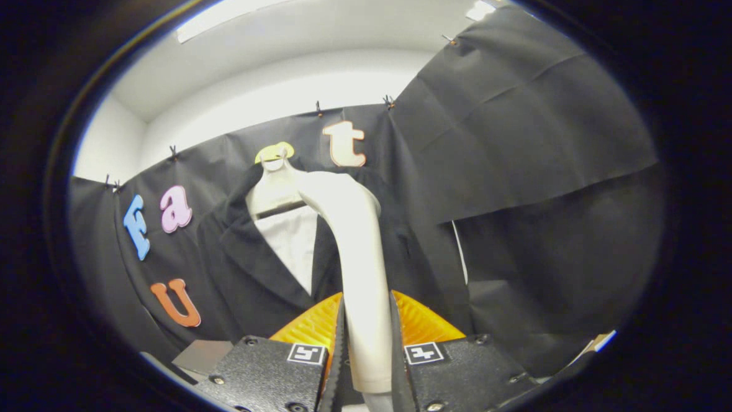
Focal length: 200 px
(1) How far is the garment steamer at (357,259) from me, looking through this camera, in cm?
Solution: The camera is 12.8cm from the garment steamer at (357,259).
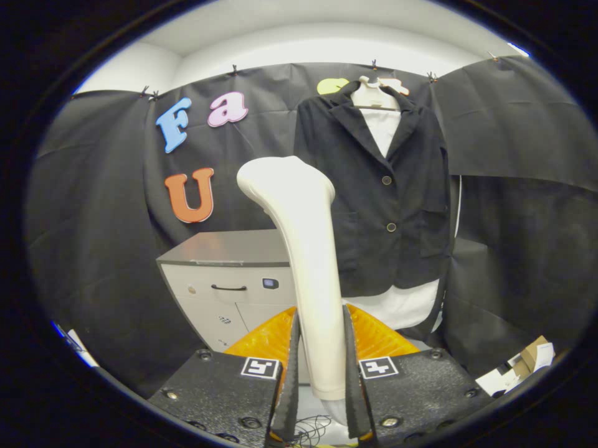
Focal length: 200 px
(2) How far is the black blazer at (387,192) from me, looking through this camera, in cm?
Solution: The camera is 42.6cm from the black blazer at (387,192).
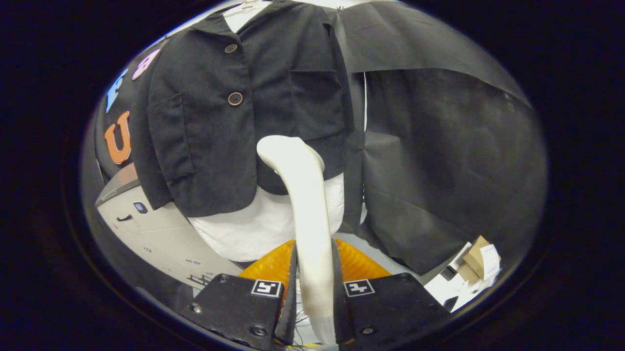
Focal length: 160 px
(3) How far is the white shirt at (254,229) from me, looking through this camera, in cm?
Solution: The camera is 29.4cm from the white shirt at (254,229).
